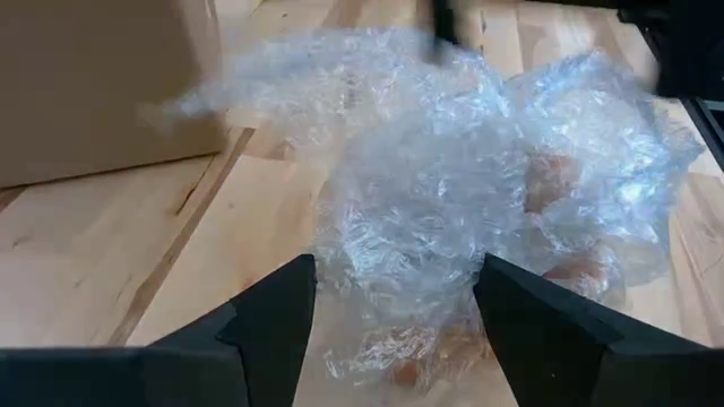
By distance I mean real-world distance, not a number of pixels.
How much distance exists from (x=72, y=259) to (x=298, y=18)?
0.960 feet

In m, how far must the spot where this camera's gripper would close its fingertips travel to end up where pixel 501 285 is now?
0.031

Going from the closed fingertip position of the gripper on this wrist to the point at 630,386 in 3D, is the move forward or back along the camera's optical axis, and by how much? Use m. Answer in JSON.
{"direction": "back", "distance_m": 0.057}

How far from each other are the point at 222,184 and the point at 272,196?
0.035 meters

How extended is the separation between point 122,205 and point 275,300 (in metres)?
0.204

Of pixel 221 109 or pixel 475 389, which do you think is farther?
pixel 221 109

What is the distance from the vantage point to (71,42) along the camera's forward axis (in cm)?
19.2

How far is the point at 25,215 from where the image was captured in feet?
0.728

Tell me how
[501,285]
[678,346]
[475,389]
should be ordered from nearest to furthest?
[678,346] < [501,285] < [475,389]

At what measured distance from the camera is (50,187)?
236 mm

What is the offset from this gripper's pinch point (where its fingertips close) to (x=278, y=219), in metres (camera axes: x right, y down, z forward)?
(-0.062, -0.011, 0.113)

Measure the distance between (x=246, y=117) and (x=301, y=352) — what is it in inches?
8.95

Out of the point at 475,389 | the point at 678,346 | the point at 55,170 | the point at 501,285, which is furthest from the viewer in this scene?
the point at 55,170

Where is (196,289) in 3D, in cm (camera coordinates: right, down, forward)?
(-9.0, 4.4, 19.5)

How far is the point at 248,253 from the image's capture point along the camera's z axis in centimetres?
20.8

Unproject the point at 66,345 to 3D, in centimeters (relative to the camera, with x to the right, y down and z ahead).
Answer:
(-14.6, 6.8, 17.7)

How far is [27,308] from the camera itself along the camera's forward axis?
7.40 inches

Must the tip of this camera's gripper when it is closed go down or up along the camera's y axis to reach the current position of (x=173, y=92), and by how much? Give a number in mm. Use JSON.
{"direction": "up", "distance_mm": 91}

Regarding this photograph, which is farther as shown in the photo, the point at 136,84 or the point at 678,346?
the point at 136,84

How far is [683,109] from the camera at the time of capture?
0.285m

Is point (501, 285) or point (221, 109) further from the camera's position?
point (221, 109)

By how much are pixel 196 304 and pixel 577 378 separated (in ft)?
0.588

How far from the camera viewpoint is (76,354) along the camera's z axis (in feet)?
0.111

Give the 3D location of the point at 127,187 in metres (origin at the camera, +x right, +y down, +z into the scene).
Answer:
(-0.154, -0.013, 0.236)

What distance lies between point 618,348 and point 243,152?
9.53 inches

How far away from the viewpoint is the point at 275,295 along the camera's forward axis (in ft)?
0.250

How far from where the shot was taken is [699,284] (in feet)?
0.652
